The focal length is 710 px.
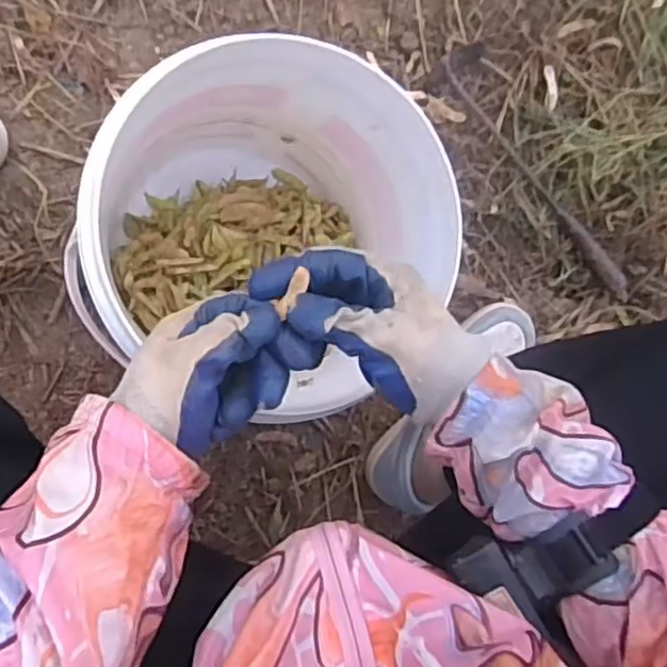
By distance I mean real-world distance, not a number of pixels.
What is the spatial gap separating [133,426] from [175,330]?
5.8 cm

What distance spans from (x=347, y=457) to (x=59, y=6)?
1.771 ft

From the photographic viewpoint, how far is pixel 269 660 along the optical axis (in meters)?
0.38

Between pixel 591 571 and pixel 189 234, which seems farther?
pixel 189 234

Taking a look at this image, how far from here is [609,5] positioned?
2.447 ft

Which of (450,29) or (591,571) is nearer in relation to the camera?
(591,571)

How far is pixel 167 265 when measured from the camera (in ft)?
2.08

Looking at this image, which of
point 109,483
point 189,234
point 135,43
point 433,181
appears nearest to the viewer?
point 109,483

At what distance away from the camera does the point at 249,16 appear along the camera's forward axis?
2.479ft

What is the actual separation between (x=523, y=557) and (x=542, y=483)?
1.94 inches

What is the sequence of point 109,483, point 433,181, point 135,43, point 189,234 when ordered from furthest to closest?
point 135,43, point 189,234, point 433,181, point 109,483

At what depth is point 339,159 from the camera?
642 millimetres

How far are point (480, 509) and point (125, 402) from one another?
0.721ft

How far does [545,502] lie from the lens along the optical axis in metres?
0.38

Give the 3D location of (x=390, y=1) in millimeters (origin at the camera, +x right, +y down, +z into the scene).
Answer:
(62, -359, 763)

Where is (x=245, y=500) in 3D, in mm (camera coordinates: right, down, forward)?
(-88, 167, 707)

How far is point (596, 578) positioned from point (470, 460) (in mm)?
89

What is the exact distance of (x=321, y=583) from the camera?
15.87 inches

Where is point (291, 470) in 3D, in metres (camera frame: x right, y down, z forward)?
(-0.043, 0.140, 0.719)

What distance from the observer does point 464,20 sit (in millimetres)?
762

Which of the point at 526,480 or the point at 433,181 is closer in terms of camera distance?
the point at 526,480

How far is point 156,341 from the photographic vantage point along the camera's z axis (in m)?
0.38

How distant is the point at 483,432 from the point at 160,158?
17.19 inches
